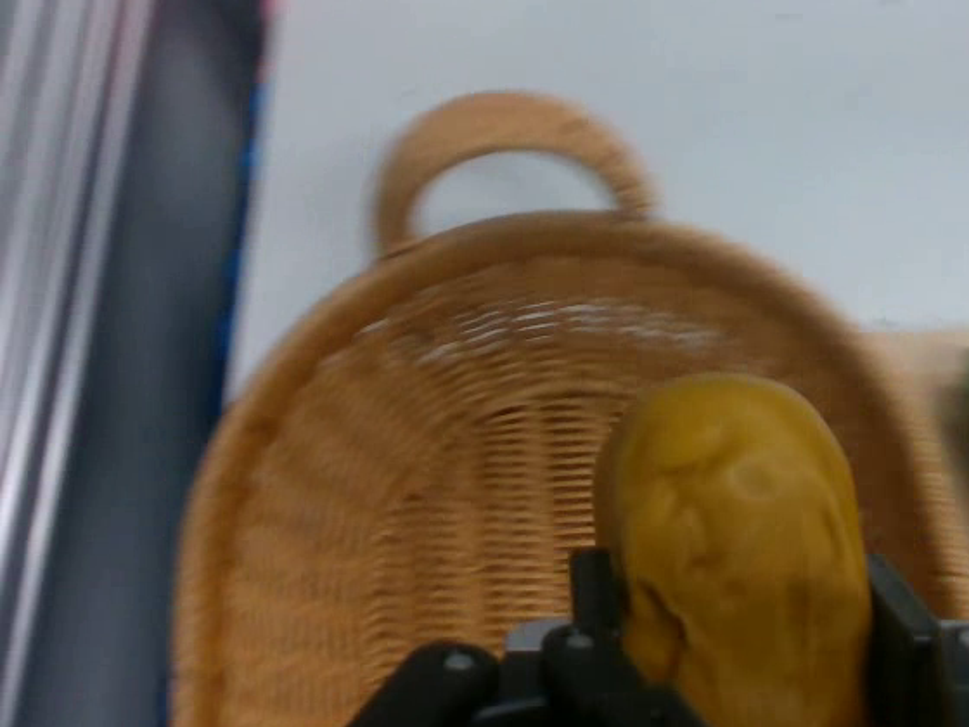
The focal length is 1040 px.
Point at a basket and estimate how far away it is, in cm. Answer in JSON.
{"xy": [393, 494], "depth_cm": 43.8}
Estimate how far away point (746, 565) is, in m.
0.150
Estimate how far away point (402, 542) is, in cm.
43.3
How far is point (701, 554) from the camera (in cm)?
15.2
